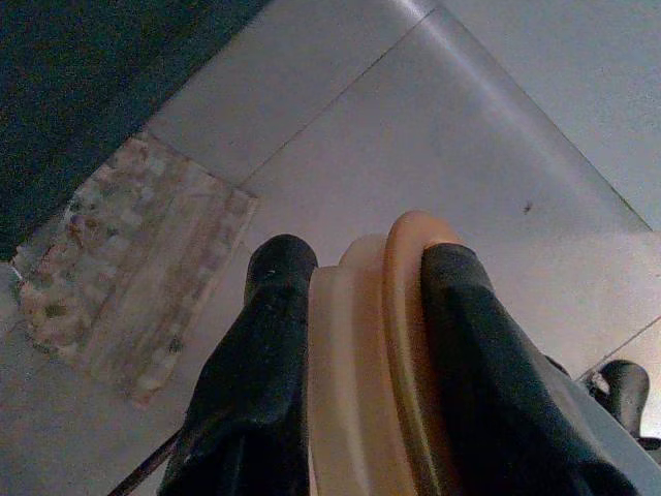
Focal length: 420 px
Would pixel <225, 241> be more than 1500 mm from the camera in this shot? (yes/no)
No.

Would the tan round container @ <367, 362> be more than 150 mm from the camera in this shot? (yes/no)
No.

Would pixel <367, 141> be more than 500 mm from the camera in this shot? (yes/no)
Yes.

